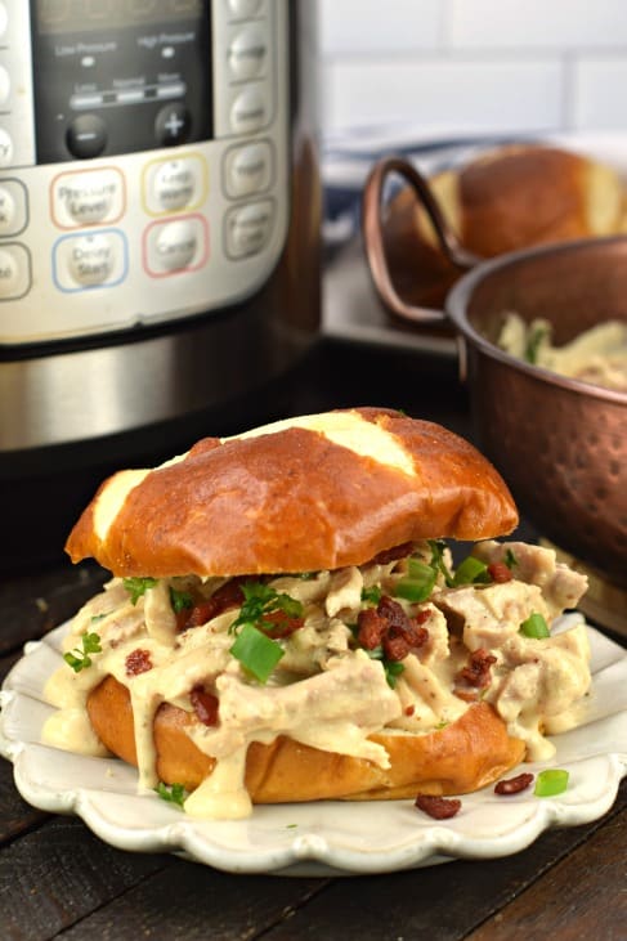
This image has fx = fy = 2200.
Input: What's the distance from my viewpoint to the sandwich at [318, 621]?
Output: The depth of the sandwich at [318, 621] is 54.6 cm.
Input: Camera-to-bacon bit at [392, 628] range?
Output: The bacon bit at [392, 628] is at a depth of 54.5 cm.
Input: Estimate the distance from the camera to the top bun at [294, 497].
Output: From the viewpoint of this photo, the top bun at [294, 497] is 53.1 cm away.
Input: how far is the top bun at [294, 497] from pixel [361, 491] in real life
Output: A straight line from pixel [361, 491] to the top bun at [294, 497] would be 1.6 cm long.
Input: Let me know the depth of the bottom bun at [319, 769].
Output: The distance from the camera to the bottom bun at [319, 769] is 53.0 cm.
Input: does pixel [63, 103] sit further than 30 cm away from the lens
True or false?
Output: True.
Input: Which of pixel [361, 491] and pixel [164, 224] is at the front, depth-wise?
Output: Depth-wise, of pixel [361, 491] and pixel [164, 224], the nearer is pixel [361, 491].
Input: Let me know the depth of pixel [219, 195].
Output: The distance from the camera to pixel [219, 195] is 65.9 cm.
